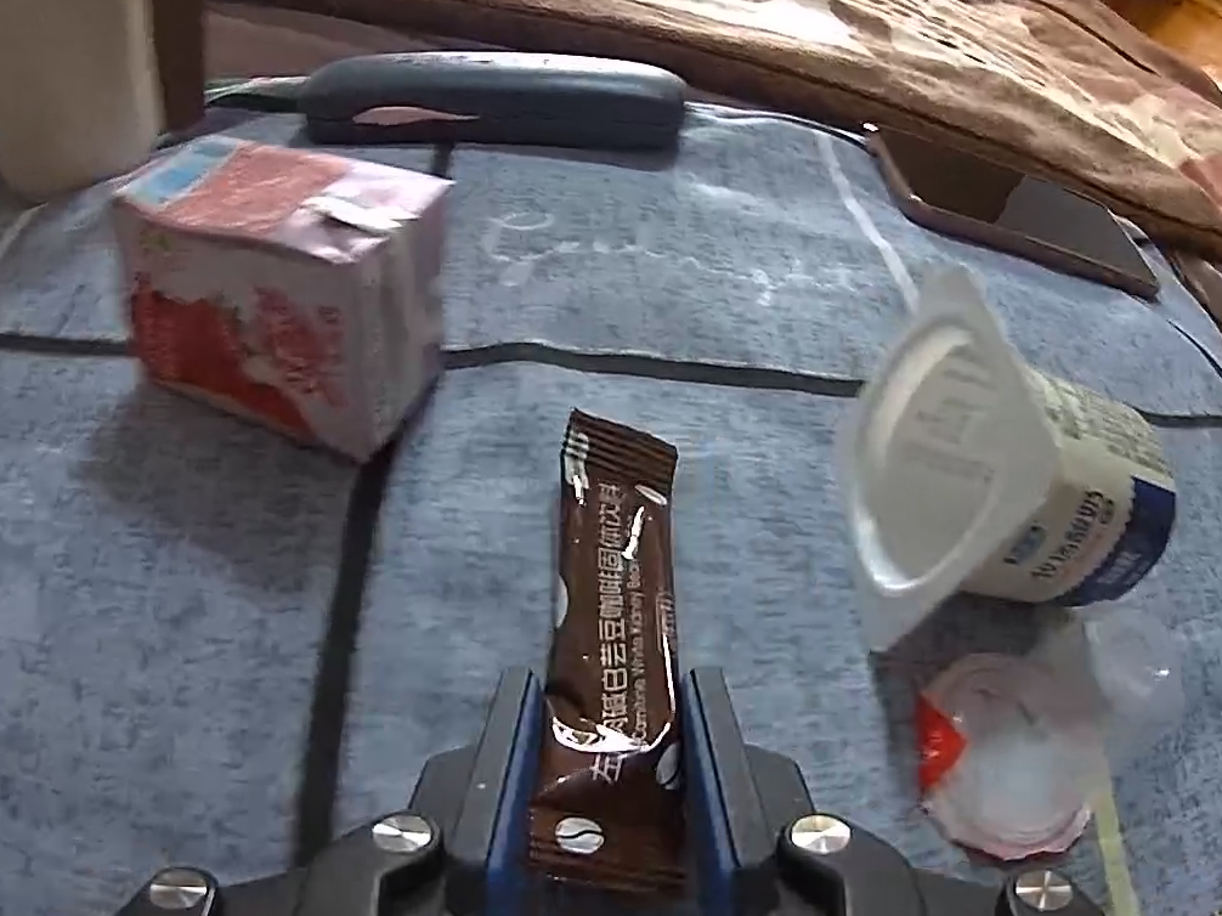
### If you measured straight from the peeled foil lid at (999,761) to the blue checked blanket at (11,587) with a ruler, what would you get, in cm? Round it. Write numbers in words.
twenty centimetres

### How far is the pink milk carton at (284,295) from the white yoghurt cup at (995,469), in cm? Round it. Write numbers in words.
thirteen centimetres

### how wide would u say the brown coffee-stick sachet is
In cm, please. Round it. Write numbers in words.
two centimetres

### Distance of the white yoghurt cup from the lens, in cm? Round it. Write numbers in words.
twelve centimetres

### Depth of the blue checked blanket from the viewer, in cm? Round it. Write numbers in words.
twelve centimetres

